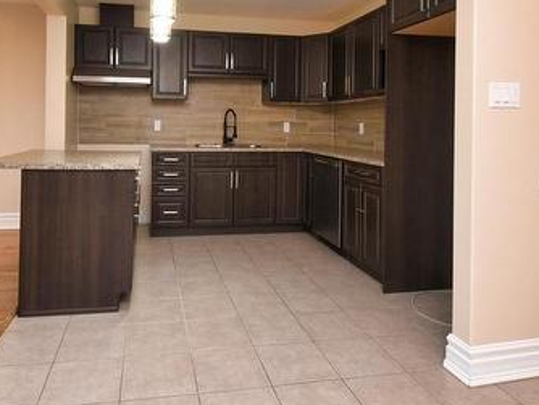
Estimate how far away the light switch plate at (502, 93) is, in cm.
195.7
